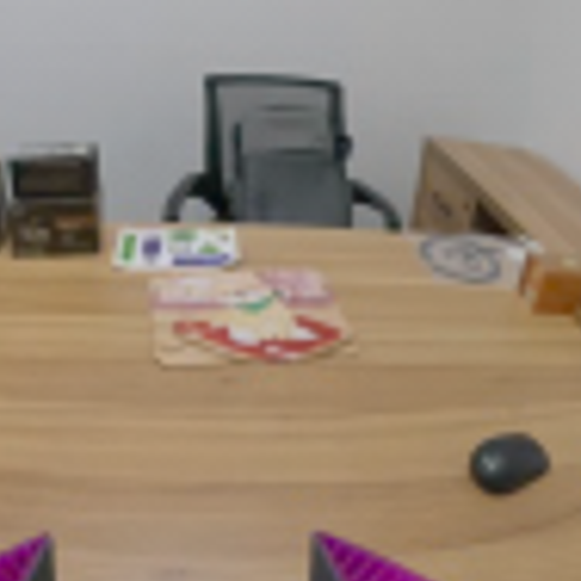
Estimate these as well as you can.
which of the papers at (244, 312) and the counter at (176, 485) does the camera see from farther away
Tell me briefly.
Farther: the papers

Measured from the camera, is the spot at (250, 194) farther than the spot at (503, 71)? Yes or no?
no

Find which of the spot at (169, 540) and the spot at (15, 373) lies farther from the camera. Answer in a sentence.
The farther one is the spot at (15, 373).

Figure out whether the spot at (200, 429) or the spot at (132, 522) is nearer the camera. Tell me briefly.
The spot at (132, 522), it seems.

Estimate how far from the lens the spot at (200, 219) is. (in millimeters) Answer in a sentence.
It's roughly 2204 mm from the lens.

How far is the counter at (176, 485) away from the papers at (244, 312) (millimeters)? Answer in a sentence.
My estimate is 305 mm.

